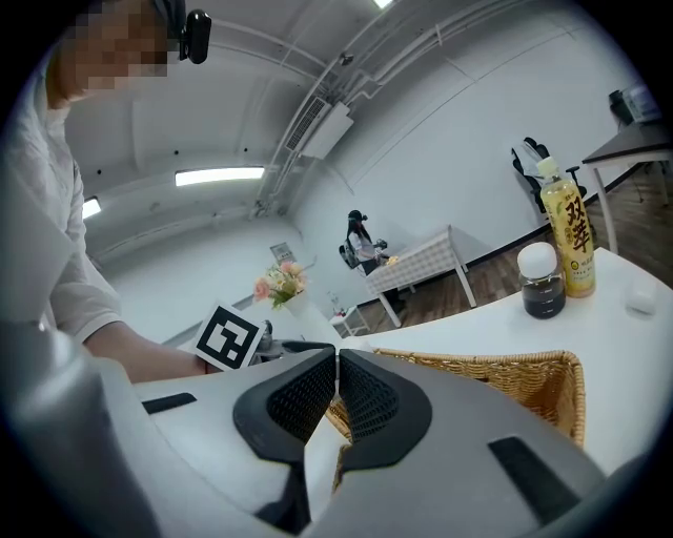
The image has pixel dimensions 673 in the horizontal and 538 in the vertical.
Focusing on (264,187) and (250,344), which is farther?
(264,187)

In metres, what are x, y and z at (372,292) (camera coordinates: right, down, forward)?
(0.424, 0.268, 1.888)

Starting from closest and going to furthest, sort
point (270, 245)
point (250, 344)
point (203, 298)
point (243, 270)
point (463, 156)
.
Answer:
point (250, 344) → point (463, 156) → point (203, 298) → point (243, 270) → point (270, 245)

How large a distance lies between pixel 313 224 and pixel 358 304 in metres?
2.069

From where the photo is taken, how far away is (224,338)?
0.451 ft

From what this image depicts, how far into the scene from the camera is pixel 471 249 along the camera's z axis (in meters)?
1.863

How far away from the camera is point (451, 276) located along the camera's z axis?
6.882ft

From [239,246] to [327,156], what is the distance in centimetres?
246.3

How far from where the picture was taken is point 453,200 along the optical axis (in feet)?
5.895

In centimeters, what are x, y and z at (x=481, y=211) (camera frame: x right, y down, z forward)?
(190.6, -78.4, 161.8)

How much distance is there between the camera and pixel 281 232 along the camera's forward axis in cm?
359.1

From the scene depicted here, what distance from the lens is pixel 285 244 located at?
140.04 inches

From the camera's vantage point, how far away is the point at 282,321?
2.885 meters

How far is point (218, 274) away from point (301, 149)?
2.514 meters

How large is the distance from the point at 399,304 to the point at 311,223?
2.514 metres

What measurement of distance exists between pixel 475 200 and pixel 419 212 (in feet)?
2.698

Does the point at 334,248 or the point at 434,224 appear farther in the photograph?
the point at 334,248

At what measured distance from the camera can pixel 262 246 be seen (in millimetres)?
3170

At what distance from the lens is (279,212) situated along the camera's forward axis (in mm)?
3757

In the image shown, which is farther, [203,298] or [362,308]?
[362,308]

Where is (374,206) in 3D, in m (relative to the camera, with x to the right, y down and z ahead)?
(0.626, -1.082, 2.536)

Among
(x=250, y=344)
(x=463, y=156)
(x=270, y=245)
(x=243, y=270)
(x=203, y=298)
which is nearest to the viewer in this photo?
(x=250, y=344)

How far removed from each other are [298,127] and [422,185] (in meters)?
1.946
